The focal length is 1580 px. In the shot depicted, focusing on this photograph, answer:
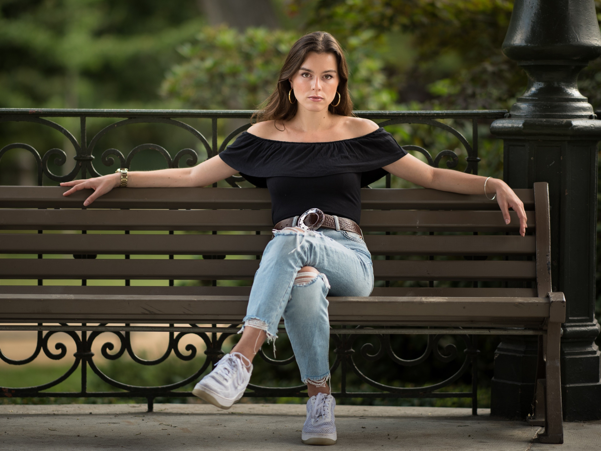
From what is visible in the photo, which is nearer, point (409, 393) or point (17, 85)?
point (409, 393)

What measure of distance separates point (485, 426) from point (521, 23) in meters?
1.81

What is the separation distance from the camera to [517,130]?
707 cm

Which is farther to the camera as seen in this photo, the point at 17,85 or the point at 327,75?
the point at 17,85

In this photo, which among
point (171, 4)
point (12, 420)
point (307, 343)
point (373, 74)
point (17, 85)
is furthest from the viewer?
point (171, 4)

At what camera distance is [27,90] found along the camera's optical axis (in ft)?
114

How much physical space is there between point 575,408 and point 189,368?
5.98m

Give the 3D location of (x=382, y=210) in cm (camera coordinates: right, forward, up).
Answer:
(36, 693, 6)

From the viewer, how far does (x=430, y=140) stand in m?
12.0

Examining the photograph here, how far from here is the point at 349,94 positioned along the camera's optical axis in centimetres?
715

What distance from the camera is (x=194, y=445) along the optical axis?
636 cm

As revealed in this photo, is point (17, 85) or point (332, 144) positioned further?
point (17, 85)

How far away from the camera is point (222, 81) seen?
48.5 feet

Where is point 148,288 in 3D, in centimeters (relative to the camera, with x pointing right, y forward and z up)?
(-66, 681, -27)

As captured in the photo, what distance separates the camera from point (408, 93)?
23.2m

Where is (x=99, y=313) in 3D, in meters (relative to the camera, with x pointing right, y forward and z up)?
(-0.79, 6.22, -0.35)

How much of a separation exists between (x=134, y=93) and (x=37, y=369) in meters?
27.5

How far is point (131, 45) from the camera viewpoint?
3993cm

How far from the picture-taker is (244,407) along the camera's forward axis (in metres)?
7.77

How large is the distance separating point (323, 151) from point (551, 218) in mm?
1106

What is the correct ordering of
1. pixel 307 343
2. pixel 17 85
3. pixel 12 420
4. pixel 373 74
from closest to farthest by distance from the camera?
1. pixel 307 343
2. pixel 12 420
3. pixel 373 74
4. pixel 17 85

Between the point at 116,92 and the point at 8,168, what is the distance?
8382mm

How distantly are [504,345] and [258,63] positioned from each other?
25.1 feet
